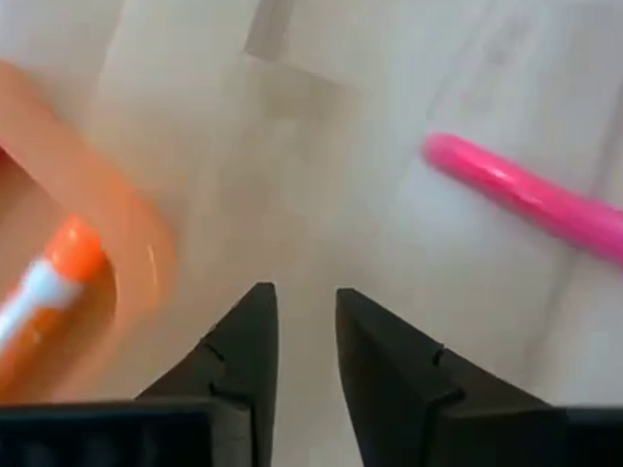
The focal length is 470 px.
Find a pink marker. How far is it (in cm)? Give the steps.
Pixel: (569, 231)
Endpoints: (558, 237), (577, 194)
Span in pixels = √((577 - 558)² + (237 - 194)²) = 47 px
Physical span ≈ 1.4 cm
Depth = focal length · physical span / span in pixels = 470 · 1.4 / 47 = 14.0 cm
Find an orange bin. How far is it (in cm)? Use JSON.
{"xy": [15, 133], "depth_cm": 16.3}
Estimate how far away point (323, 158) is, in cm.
15.5
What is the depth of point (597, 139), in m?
0.145
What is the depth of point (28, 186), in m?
0.166
